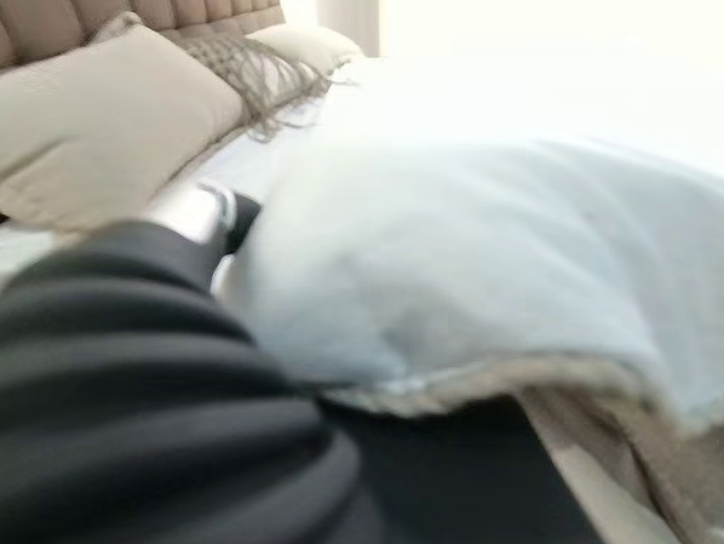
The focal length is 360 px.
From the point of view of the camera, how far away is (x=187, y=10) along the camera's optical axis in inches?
43.05

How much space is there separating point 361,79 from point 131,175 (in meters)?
0.888

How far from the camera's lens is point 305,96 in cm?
109.0

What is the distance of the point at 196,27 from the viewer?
1.138 meters

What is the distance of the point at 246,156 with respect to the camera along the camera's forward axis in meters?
0.795

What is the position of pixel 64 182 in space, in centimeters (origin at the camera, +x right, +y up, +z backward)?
(-46.1, 14.0, -53.9)

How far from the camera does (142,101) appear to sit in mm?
699

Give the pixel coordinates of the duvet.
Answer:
[467, 245]

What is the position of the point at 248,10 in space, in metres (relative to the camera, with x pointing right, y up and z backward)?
(-0.441, 1.023, -1.392)

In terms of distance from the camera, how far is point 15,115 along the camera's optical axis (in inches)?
21.09

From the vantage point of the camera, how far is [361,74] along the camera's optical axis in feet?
4.194

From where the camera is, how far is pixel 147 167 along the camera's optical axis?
0.636 meters

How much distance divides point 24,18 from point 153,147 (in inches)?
15.51
